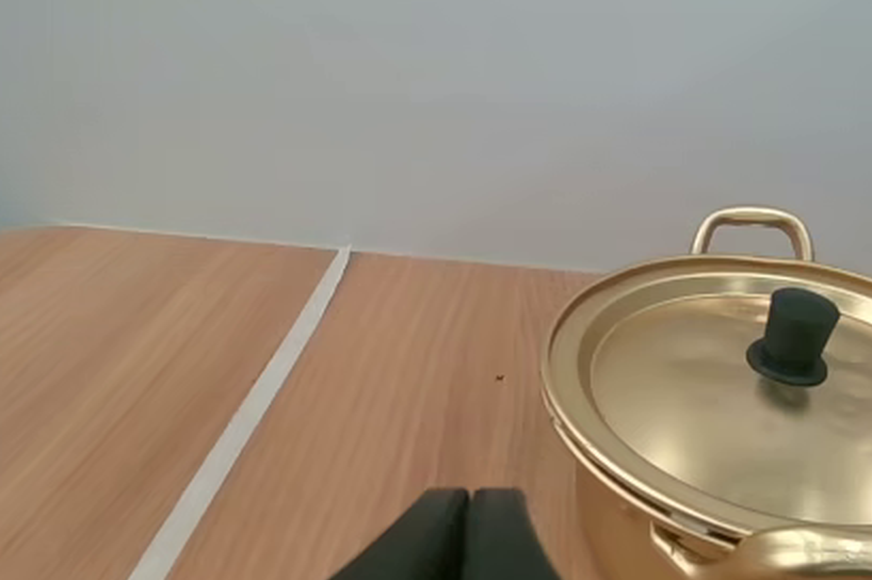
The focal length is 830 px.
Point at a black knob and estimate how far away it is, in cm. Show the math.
Pixel: (787, 352)
Edges: (781, 379), (811, 290)
Size in the image = √((811 - 781)² + (379 - 290)²) = 94 px
Real size ≈ 3.1 cm
Distance = focal length · real size / size in the image = 830 · 3.1 / 94 = 27.4 cm
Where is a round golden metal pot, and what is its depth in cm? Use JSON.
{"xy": [783, 527], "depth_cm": 20.3}
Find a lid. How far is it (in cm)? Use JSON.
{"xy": [838, 406], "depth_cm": 26.7}
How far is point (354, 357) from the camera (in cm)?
40.5
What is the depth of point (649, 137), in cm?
45.4
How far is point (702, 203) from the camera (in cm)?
47.1
